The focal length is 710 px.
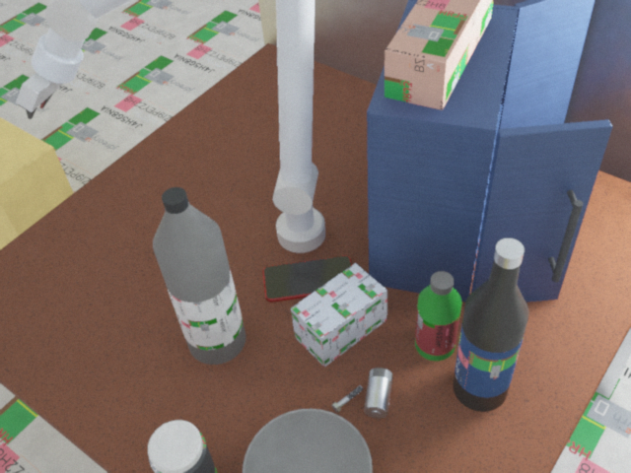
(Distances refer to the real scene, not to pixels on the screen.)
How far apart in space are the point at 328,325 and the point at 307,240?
8.17 inches

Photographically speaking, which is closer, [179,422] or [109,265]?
[179,422]

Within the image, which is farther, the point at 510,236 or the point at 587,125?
the point at 510,236

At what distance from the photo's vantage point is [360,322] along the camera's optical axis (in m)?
1.037

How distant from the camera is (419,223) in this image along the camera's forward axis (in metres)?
1.002

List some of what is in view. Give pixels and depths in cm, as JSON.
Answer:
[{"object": "bottle", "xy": [438, 318], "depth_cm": 96.0}, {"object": "box", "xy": [339, 313], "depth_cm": 101.1}]

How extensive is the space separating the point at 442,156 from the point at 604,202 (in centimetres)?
46.8

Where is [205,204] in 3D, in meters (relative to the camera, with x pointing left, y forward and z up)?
(0.197, 1.282, 0.057)

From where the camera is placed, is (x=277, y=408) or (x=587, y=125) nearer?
(x=587, y=125)

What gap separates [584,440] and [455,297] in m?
0.863

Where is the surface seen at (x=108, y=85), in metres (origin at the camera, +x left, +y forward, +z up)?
(0.760, 2.629, 0.557)

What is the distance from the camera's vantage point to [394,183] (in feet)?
3.146

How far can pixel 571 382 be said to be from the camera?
1002 mm

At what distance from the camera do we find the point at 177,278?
906mm

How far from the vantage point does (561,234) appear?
0.979 m

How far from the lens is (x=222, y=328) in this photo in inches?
39.40

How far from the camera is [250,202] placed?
1.278m

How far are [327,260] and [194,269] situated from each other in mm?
322
